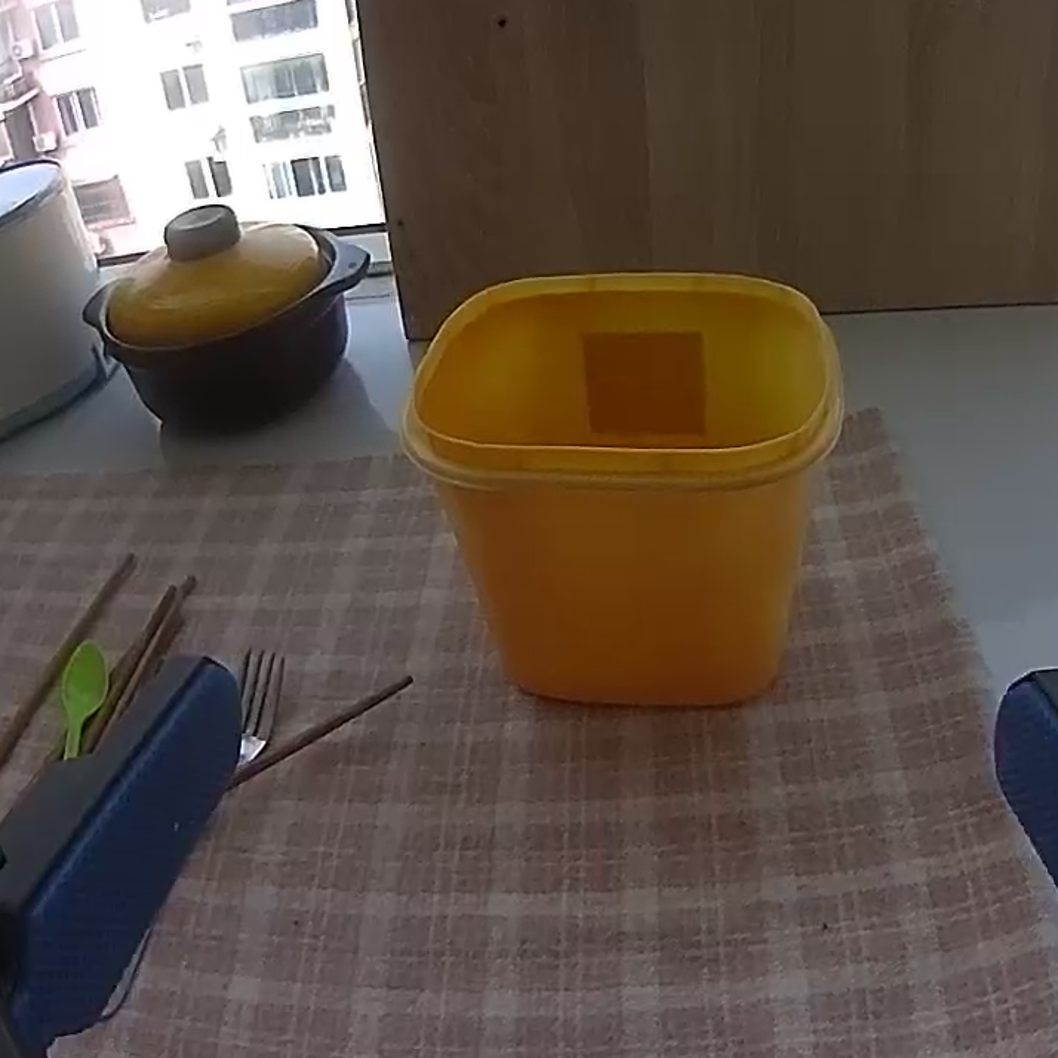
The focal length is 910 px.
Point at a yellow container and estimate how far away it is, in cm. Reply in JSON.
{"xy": [627, 508], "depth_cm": 27.8}
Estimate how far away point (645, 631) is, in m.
0.321
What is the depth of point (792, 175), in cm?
55.7
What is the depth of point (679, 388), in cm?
37.8
